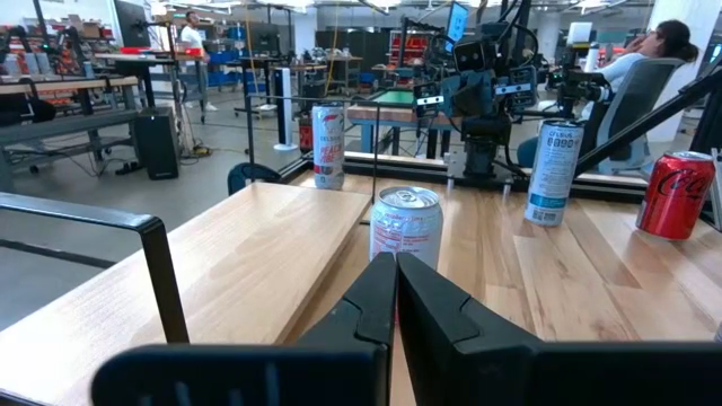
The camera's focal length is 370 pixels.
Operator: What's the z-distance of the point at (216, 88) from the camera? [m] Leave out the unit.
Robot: 5.567
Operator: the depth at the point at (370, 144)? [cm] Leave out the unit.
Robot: 181.2
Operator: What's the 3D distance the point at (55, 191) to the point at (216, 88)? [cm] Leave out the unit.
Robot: 312.0
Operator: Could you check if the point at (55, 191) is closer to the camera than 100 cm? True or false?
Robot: False.
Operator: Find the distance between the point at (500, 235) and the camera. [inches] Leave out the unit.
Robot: 21.1
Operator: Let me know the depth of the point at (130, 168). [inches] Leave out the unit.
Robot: 137.1
